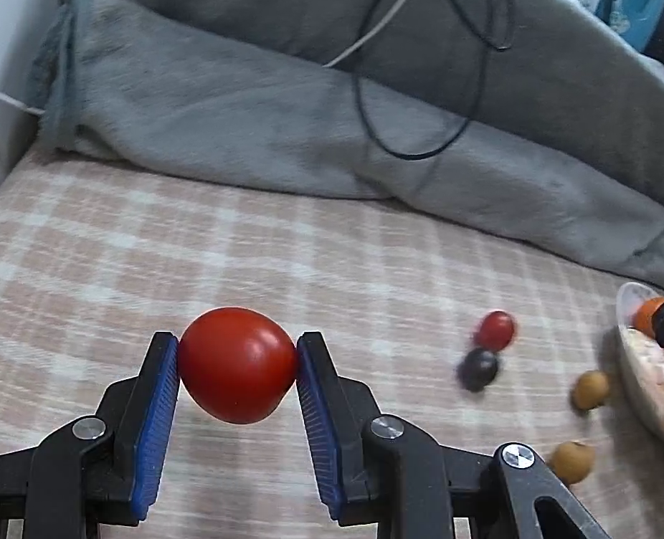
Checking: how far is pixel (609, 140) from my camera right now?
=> around 14.6 in
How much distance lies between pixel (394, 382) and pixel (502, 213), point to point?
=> around 7.7 in
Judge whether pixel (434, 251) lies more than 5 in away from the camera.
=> yes
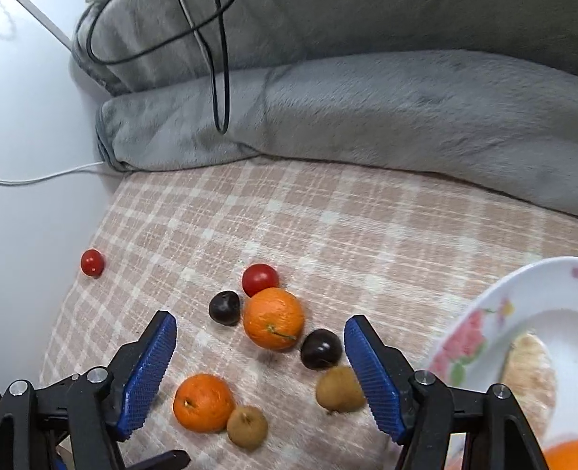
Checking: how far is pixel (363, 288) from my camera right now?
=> around 7.0 in
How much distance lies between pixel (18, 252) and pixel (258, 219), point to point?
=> around 13.3 in
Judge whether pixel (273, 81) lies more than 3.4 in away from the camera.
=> yes
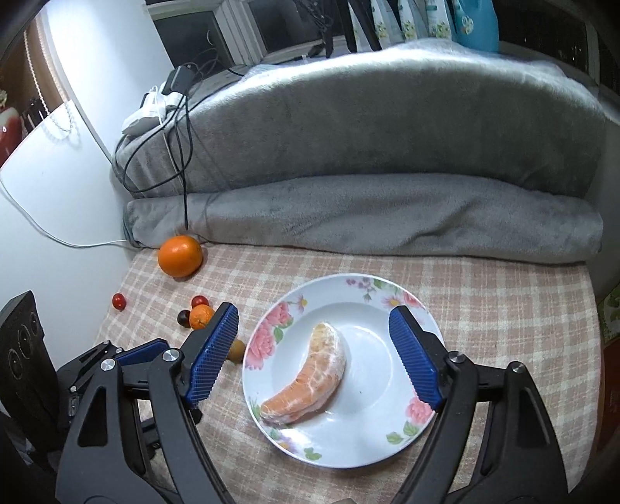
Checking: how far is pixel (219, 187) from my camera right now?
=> around 14.0 in
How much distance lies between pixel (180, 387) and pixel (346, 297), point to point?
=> around 7.4 in
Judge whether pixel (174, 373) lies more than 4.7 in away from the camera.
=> no
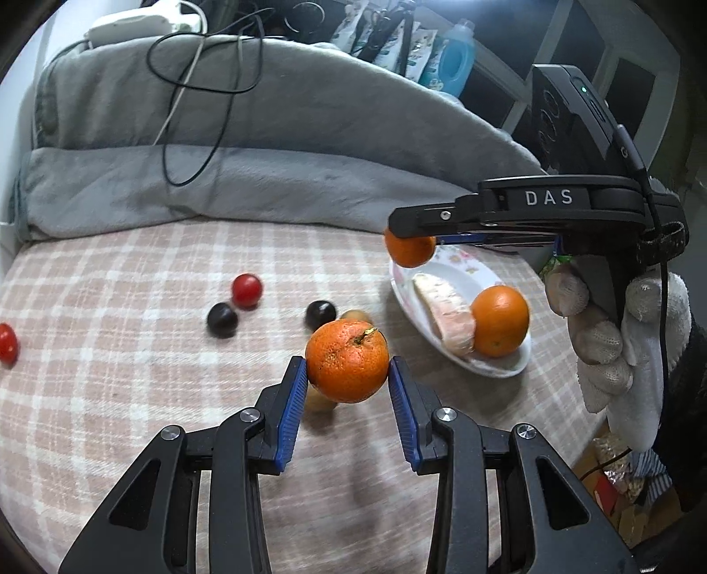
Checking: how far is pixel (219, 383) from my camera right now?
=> around 6.1 in
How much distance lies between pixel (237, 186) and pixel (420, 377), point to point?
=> around 9.9 in
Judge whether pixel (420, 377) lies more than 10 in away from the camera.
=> no
